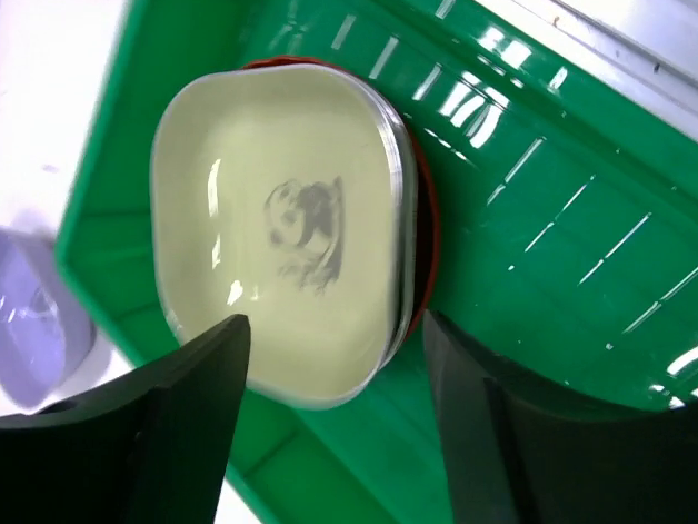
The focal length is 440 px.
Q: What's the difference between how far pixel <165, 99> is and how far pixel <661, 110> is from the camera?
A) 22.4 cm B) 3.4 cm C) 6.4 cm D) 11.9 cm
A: C
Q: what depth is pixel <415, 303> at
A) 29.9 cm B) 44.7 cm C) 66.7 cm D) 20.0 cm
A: D
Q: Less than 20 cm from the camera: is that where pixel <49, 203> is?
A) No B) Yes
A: A
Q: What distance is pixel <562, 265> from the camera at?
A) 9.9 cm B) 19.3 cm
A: B
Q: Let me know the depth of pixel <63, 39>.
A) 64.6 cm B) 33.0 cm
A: B
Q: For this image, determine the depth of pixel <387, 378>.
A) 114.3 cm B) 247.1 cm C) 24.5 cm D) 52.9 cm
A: C
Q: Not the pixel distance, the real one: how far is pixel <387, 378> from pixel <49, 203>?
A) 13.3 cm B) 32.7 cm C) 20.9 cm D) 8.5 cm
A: B
